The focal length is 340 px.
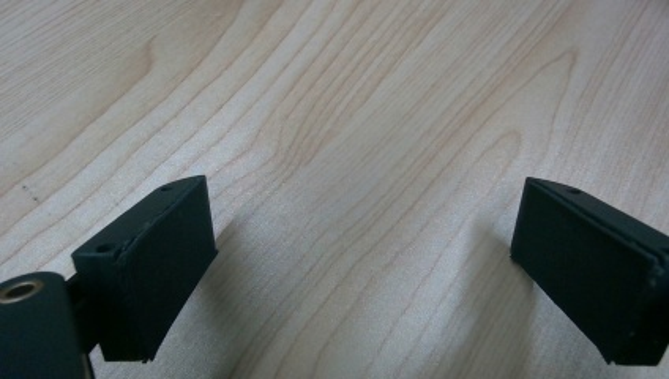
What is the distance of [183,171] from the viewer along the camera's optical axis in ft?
0.36

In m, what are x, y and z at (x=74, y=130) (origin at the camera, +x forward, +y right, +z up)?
(0.117, -0.089, 0.020)

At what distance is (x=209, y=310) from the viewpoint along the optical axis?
0.09 metres

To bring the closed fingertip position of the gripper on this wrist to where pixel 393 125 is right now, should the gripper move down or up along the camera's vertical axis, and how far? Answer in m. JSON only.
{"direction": "up", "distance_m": 0.029}

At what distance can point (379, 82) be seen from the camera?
12.5 cm

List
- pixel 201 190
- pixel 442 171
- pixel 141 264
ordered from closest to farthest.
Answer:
pixel 141 264, pixel 201 190, pixel 442 171

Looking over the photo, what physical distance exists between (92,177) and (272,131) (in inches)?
2.34

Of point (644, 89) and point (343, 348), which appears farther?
point (644, 89)

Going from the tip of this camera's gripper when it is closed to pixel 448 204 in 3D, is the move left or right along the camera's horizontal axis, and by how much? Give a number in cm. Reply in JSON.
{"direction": "right", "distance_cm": 2.5}

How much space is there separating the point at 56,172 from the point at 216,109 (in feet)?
0.18

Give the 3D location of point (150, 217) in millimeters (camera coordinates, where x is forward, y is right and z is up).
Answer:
(69, -37, -6)

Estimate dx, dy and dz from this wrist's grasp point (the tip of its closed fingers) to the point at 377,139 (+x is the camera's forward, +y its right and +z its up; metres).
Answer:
(0.001, 0.005, 0.024)

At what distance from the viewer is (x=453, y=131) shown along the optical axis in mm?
116

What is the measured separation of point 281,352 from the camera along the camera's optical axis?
0.09 m

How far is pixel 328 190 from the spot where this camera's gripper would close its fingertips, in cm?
1.5

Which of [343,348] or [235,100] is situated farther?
[235,100]

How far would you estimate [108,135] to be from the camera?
0.380ft

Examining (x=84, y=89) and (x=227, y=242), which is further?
(x=84, y=89)

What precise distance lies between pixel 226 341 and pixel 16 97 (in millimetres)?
118

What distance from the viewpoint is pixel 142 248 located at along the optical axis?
6.3cm

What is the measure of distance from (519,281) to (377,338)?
4.3 cm

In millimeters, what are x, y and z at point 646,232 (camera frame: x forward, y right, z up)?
(61, 56, -8)

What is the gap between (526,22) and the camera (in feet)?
0.46

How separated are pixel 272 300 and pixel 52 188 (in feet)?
0.26

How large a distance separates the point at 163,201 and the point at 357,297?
0.06 meters

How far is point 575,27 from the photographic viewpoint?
138 mm

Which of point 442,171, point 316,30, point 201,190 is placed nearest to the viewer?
point 201,190
